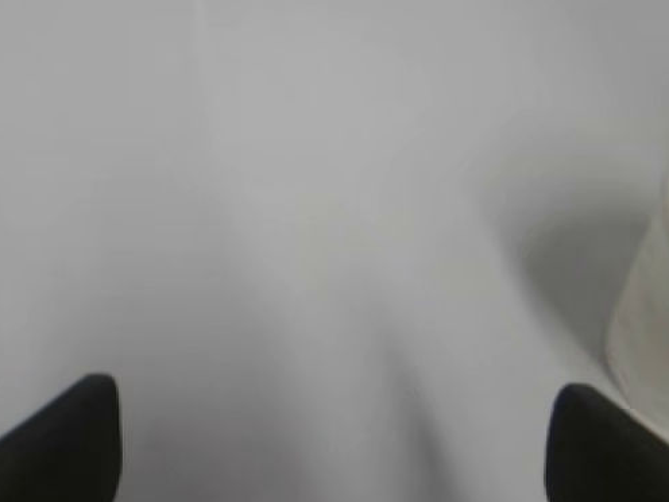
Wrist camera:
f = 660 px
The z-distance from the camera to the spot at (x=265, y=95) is 32 cm.
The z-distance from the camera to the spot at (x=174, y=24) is 35 cm.
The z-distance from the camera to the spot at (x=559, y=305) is 24 cm.
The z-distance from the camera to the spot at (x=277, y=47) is 34 cm.
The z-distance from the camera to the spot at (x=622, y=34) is 33 cm.
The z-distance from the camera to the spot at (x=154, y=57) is 34 cm.
